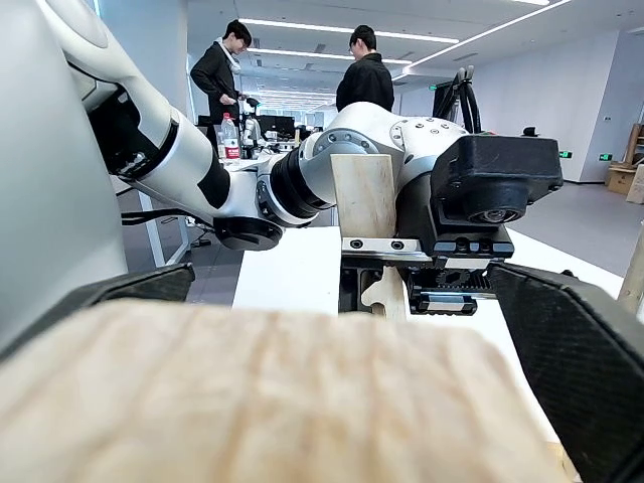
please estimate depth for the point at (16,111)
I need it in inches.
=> 5.6 inches
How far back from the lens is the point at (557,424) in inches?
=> 2.5 inches
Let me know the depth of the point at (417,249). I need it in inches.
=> 6.1 inches
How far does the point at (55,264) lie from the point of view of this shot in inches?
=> 6.9 inches
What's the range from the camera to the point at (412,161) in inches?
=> 7.8 inches
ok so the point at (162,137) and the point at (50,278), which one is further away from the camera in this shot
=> the point at (162,137)
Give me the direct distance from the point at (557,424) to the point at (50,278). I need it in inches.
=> 9.2 inches
